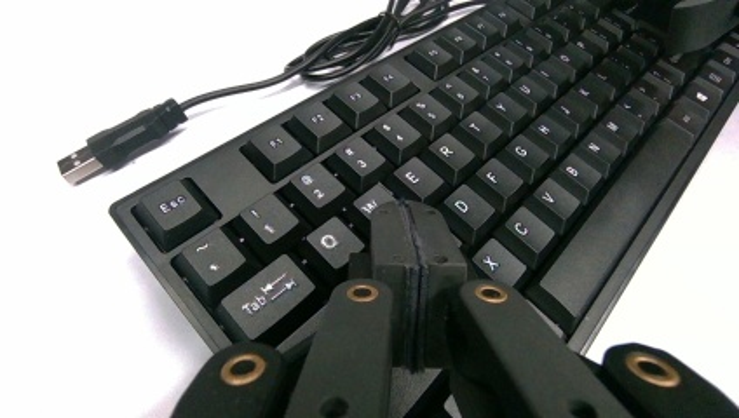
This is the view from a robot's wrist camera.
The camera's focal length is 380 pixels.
depth offset the spot at (436, 25) relative to the spot at (18, 330) (millimeters) = 113
the spot at (436, 25) to the spot at (152, 258) straight line (millimeters) = 194
closer one (the spot at (152, 258), the spot at (501, 91)) = spot at (152, 258)
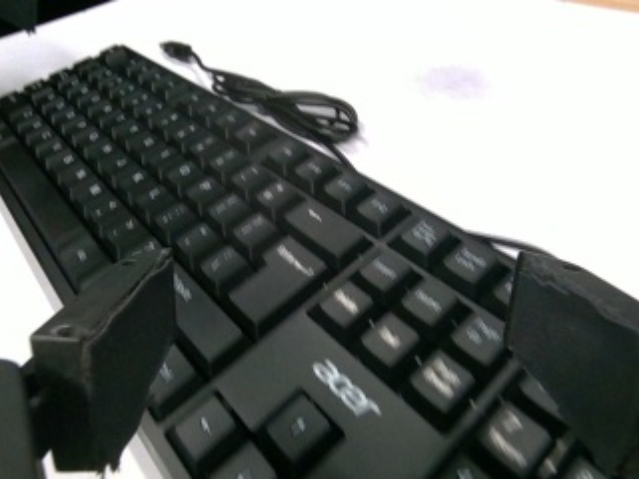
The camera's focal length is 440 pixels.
depth offset the spot at (350, 242) relative to the spot at (446, 328) (millimeters) = 25
the spot at (166, 392) to the spot at (442, 324) straight line (millimeters) = 88
closer one (the spot at (166, 392), the spot at (610, 258)) = spot at (166, 392)
